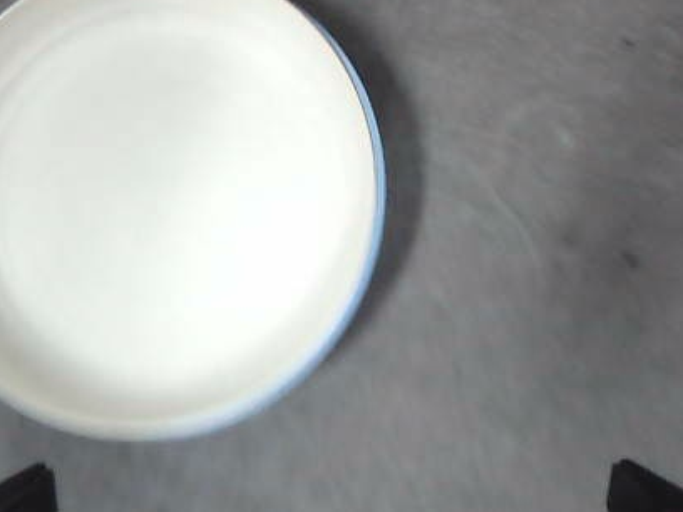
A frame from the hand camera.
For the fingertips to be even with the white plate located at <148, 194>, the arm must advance 22.6 cm.
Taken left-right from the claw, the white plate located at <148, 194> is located 8.2 cm to the left.
